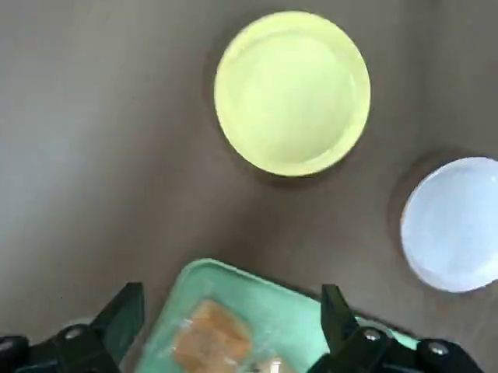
jaw tip to the smooth matt mint-green plastic tray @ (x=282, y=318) distance: 28.6 centimeters
sideways and up-down gripper shift to the yellow plate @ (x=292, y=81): right: 5.6 centimeters / up: 15.4 centimeters
TCP advance needed to reach the yellow plate: 22.9 centimeters
